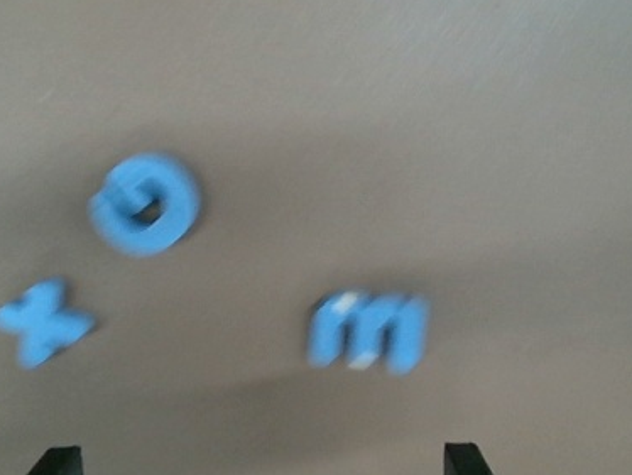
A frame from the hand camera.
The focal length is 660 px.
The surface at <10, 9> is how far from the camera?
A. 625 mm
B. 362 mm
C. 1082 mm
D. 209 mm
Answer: D.
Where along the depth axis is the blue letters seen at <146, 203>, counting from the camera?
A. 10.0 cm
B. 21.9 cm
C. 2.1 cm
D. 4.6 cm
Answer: B.
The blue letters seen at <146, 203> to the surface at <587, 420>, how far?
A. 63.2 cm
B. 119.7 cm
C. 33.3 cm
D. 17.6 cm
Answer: D.
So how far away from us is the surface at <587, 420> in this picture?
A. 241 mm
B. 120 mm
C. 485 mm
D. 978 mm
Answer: A.
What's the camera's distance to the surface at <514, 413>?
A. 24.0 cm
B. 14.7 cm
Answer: A.
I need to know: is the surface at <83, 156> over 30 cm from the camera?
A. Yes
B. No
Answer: B.
